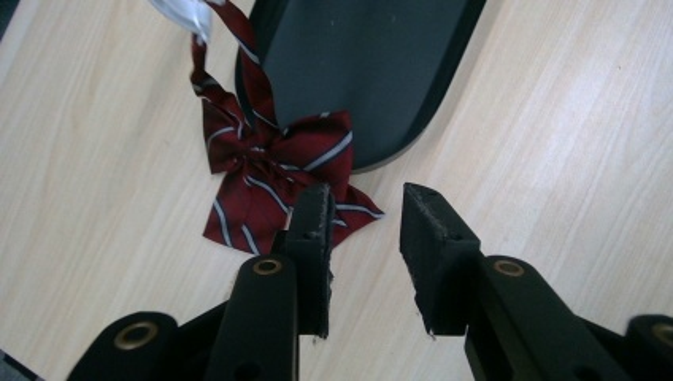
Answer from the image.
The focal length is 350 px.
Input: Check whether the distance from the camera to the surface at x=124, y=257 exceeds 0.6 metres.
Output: no
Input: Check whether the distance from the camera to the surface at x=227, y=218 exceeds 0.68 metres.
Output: no
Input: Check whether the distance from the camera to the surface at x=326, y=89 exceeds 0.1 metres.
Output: yes
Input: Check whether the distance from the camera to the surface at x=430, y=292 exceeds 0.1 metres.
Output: no
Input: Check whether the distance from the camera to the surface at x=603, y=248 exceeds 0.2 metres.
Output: yes
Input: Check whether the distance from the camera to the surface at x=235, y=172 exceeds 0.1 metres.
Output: yes
